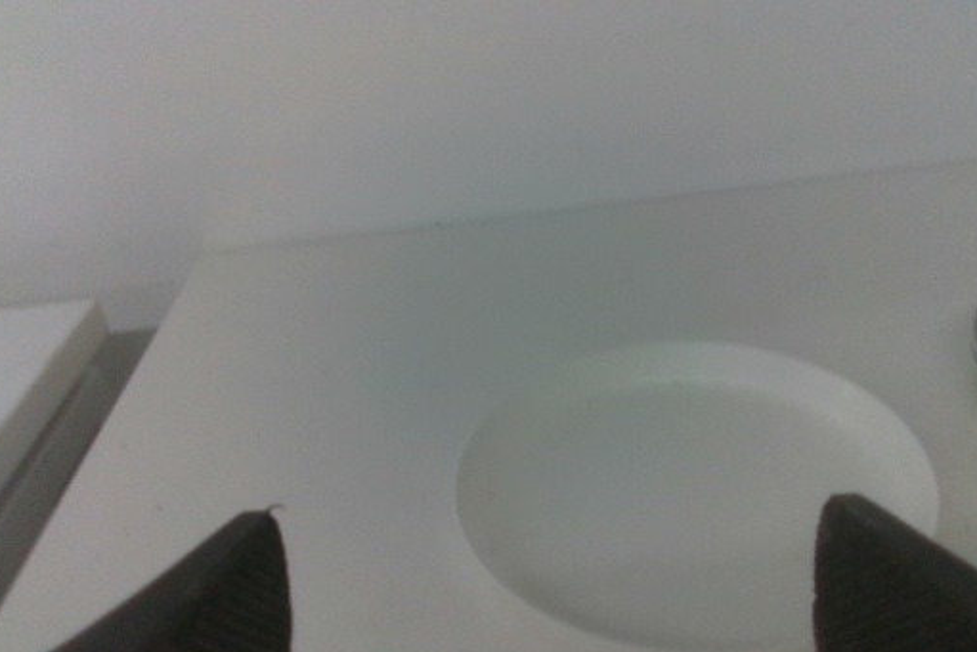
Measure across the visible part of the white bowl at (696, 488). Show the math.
Actual span: about 17.9 cm
Edge pixels: (455, 496), (937, 496)
Apparent span = 937 - 455 = 482 px
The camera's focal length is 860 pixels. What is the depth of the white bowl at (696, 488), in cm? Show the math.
Distance from the camera = focal length * actual span / apparent span = 860 * 17.9 / 482 = 31.9 cm
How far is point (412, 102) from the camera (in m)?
0.571
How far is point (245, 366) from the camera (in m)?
0.477
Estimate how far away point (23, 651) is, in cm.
31.6
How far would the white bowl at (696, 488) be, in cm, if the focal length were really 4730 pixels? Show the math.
Distance from the camera = focal length * actual span / apparent span = 4730 * 17.9 / 482 = 175.7 cm
